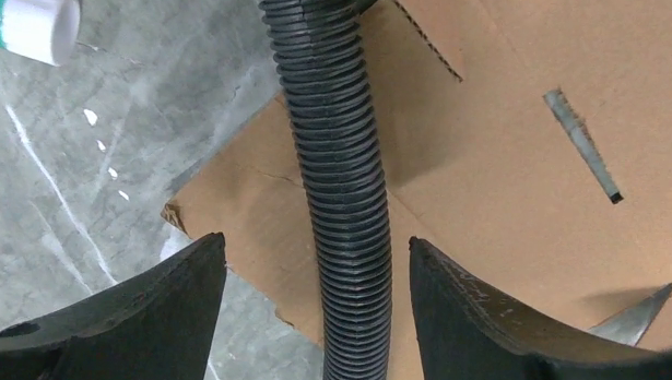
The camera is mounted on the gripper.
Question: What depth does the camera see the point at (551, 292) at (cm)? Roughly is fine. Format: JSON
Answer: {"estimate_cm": 20}

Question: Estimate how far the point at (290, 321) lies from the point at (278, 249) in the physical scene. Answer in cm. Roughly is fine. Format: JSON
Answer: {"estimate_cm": 3}

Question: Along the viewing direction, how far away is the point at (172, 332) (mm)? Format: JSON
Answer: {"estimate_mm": 99}

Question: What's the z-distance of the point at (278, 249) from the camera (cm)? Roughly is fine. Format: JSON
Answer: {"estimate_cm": 17}

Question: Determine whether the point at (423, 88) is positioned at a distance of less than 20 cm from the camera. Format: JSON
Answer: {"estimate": true}

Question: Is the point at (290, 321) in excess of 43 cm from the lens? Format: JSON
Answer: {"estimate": false}

